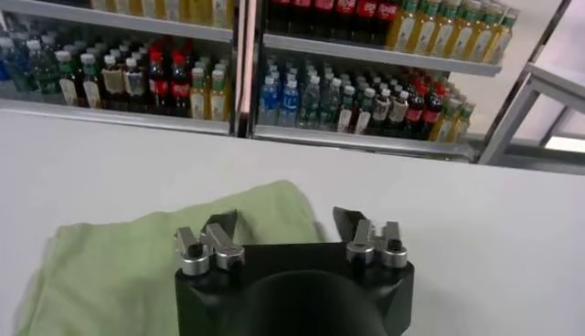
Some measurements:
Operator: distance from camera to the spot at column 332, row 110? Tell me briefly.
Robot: Along the camera's viewing axis, the spot at column 332, row 110 is 115.9 cm out.
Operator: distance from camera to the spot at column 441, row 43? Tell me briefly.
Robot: Along the camera's viewing axis, the spot at column 441, row 43 is 106.4 cm out.
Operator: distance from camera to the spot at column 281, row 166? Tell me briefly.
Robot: Along the camera's viewing axis, the spot at column 281, row 166 is 27.9 cm out.
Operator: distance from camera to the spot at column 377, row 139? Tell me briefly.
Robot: Along the camera's viewing axis, the spot at column 377, row 139 is 118.1 cm out.
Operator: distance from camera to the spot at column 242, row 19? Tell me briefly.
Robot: Along the camera's viewing axis, the spot at column 242, row 19 is 86.4 cm out.
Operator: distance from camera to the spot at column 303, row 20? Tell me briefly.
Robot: Along the camera's viewing axis, the spot at column 303, row 20 is 101.3 cm out.
